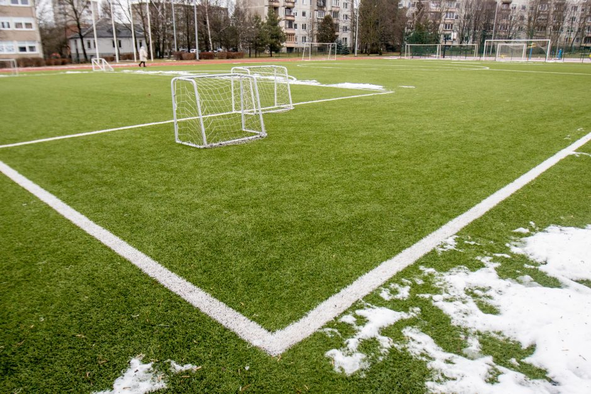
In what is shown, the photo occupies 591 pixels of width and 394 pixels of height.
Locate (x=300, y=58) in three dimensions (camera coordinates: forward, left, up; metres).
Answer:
(53.28, -0.69, 17.92)

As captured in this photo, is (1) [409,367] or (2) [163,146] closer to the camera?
(1) [409,367]

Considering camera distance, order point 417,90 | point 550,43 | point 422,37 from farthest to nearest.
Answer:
point 422,37 > point 550,43 > point 417,90

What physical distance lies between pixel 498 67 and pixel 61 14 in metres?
59.6

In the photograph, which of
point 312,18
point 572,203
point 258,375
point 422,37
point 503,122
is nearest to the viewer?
point 258,375

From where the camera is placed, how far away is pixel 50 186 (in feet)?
16.4

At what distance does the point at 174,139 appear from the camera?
743 cm

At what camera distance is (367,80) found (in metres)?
19.3

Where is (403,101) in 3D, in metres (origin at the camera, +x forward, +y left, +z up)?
(11.79, -3.08, 2.73)

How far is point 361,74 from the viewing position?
22.9 metres

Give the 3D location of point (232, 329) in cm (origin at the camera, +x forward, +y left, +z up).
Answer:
(243, 37, -78)

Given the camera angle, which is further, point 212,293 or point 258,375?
point 212,293

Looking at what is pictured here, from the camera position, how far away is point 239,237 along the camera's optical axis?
3588 millimetres

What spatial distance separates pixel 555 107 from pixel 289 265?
1044 centimetres

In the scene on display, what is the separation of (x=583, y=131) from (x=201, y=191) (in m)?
7.40

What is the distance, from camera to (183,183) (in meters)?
5.02

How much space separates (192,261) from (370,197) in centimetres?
210

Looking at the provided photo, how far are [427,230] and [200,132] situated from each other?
18.1ft

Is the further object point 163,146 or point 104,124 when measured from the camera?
point 104,124

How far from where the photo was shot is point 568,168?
5.54 meters

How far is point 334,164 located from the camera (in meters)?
5.72

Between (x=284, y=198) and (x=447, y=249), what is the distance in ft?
5.95

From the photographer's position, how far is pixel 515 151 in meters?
6.37
